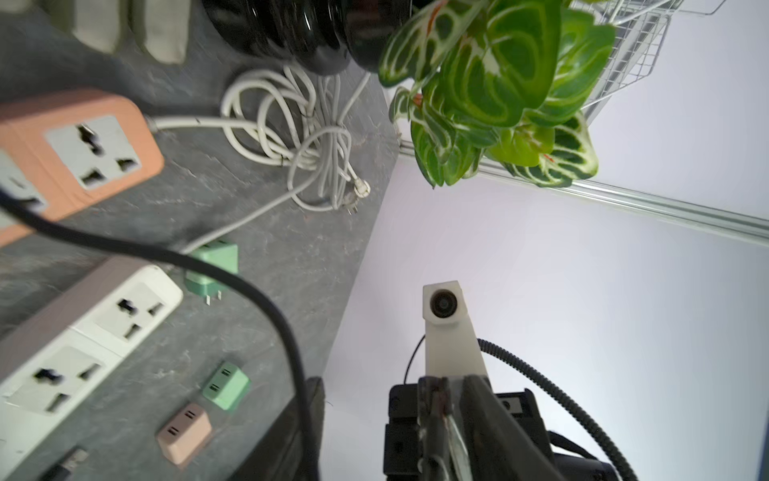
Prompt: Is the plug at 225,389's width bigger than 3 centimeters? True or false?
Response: True.

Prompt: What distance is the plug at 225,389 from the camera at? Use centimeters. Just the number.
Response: 32.5

